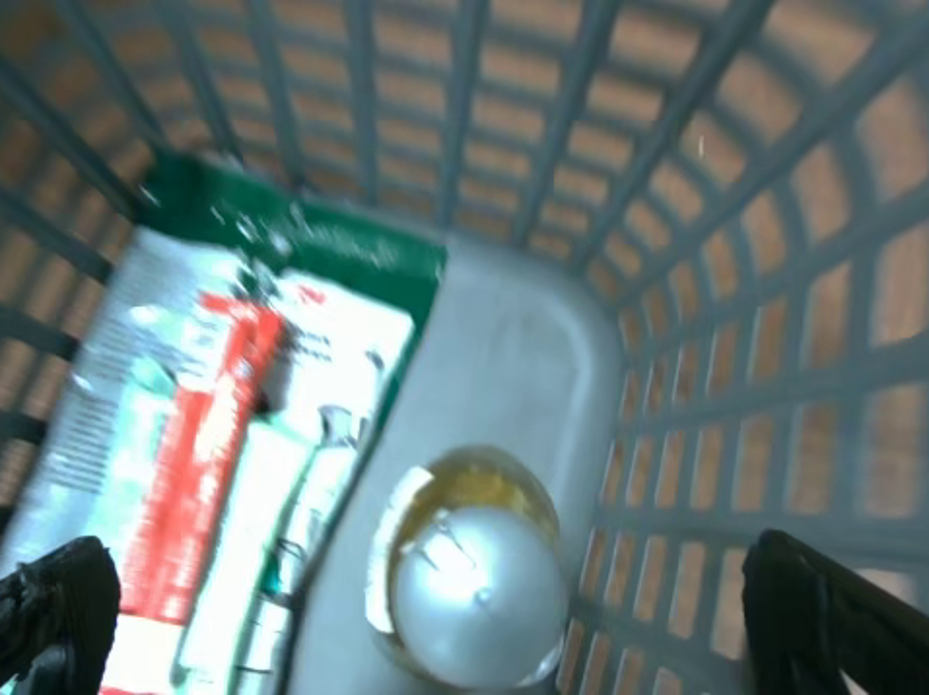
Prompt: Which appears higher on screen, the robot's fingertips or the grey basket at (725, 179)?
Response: In the photo, the grey basket at (725, 179) appears higher than the robot's fingertips.

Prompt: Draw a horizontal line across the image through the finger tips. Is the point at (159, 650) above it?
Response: No.

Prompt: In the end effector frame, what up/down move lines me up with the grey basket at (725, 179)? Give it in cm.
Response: Roughly 3.5 cm up.

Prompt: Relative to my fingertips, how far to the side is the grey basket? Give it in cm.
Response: Probably 8.7 cm right.

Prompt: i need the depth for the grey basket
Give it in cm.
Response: It's roughly 18.4 cm from the lens.

